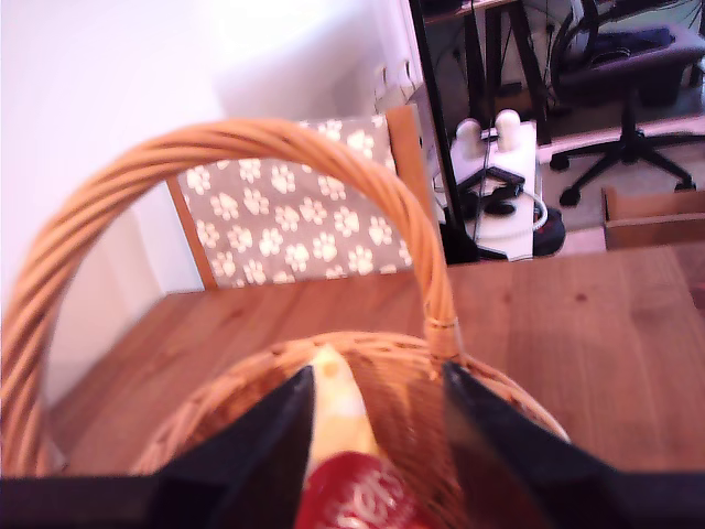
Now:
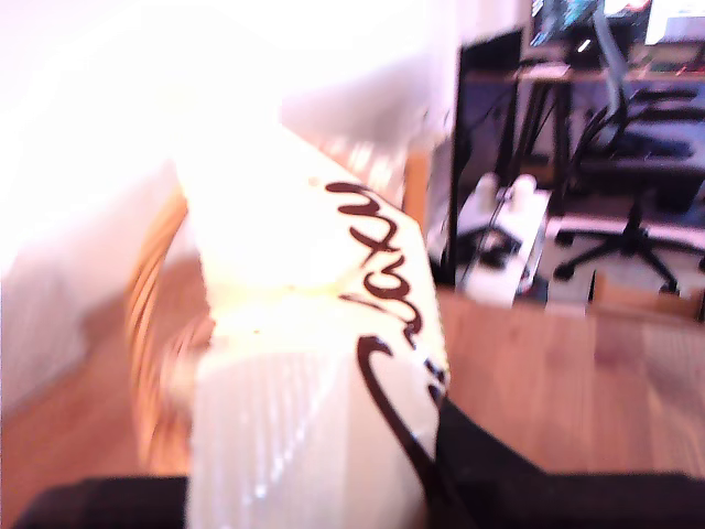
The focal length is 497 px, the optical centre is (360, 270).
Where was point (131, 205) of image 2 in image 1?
[39, 207]
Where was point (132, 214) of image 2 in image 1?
[44, 217]
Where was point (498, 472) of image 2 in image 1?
on the gripper
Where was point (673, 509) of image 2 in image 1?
on the gripper
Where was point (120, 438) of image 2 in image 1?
hidden
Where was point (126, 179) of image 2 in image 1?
[21, 176]
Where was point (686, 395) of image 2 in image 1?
out of view
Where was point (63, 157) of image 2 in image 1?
out of view
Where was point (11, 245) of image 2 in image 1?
out of view
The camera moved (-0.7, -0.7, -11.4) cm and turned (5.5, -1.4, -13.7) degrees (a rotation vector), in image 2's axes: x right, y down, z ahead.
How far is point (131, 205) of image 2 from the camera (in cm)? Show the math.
Same point in image 1: (39, 207)
Lens distortion: small
With the camera's turn undone = (39, 207) rotated by (-5.5, 1.4, 13.7) degrees = (78, 185)
Shift in x = 78 - 131 = -53 px
Pixels from centre = 78 - 360 = -282 px
Depth = (focal length * move right - pixels from centre * move ahead) / shift = (497 * (-0.7) - (-282) * (-11.4)) / (-53) = (-347.9 - 3214.8) / (-53) = -3562.7 / (-53) = 67.2 cm
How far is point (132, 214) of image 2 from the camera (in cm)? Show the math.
Same point in image 1: (44, 217)
Lens distortion: small
With the camera's turn undone = (44, 217) rotated by (-5.5, 1.4, 13.7) degrees = (80, 195)
Shift in x = 80 - 132 = -52 px
Pixels from centre = 80 - 360 = -280 px
Depth = (focal length * move right - pixels from centre * move ahead) / shift = (497 * (-0.7) - (-280) * (-11.4)) / (-52) = (-347.9 - 3192) / (-52) = -3539.9 / (-52) = 68.1 cm
